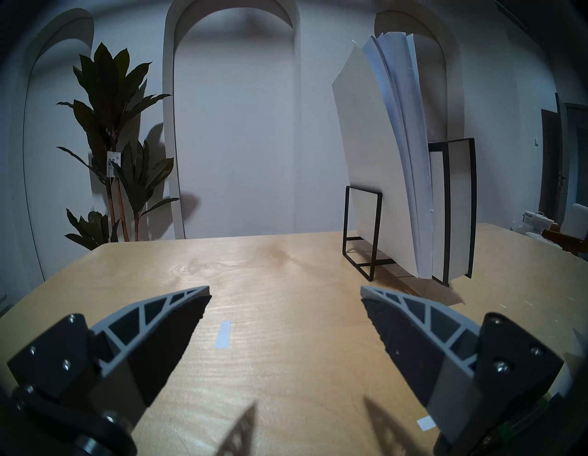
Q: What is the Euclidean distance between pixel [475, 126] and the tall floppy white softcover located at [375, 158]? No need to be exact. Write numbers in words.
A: One hundred ninety-three centimetres.
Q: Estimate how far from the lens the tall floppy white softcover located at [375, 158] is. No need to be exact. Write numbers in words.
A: Thirty centimetres.
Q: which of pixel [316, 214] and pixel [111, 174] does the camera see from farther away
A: Pixel [316, 214].
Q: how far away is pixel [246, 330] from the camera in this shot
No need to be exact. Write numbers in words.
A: Twenty-four centimetres.
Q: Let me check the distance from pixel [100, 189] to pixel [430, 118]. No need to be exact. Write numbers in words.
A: Two hundred thirty-seven centimetres.
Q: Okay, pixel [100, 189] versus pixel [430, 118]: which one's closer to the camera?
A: Pixel [100, 189].
